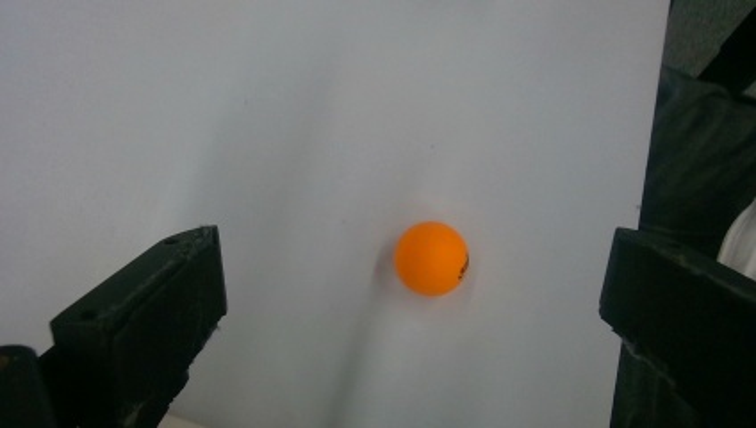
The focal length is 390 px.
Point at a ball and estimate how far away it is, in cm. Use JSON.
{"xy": [432, 259], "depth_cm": 19.8}
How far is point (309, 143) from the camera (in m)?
0.253
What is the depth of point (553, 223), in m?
0.234
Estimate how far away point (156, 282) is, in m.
0.062
